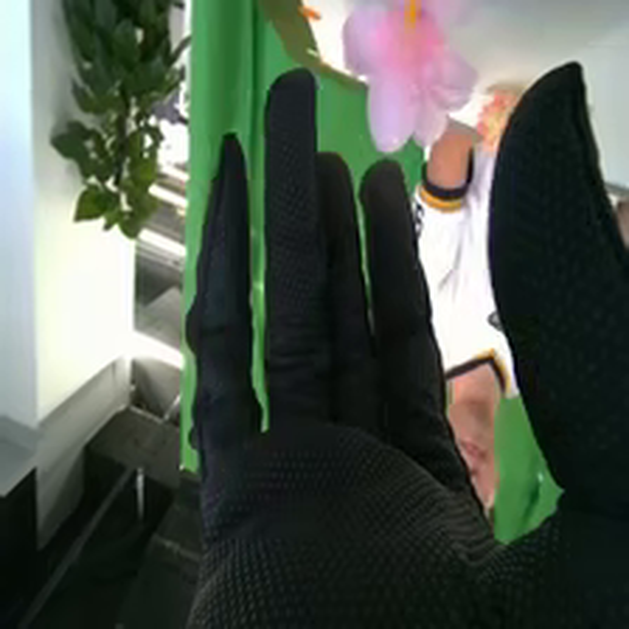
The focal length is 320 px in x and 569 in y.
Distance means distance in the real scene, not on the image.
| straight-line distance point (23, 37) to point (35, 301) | 1.03 m |
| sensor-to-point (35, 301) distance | 2.34 m |
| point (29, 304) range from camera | 2.36 m |
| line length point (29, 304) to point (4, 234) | 0.31 m |
